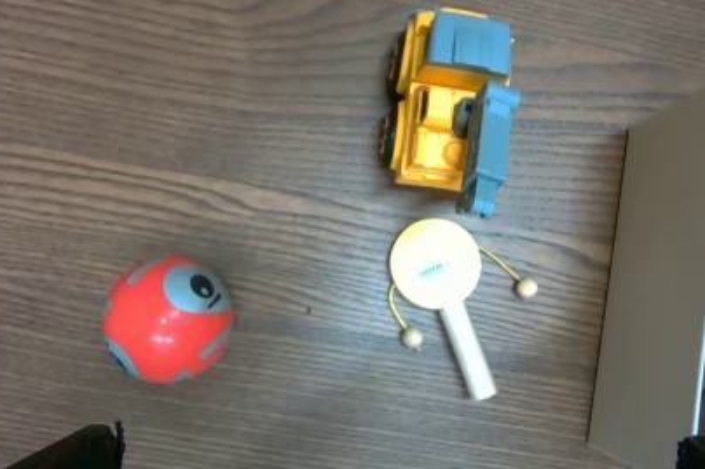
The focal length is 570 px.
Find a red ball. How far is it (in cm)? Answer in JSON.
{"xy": [166, 311], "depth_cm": 24.6}
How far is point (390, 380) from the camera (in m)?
0.314
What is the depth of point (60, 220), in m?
0.298
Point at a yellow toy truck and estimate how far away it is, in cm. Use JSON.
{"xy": [445, 128], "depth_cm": 27.1}
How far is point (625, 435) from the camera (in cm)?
28.9
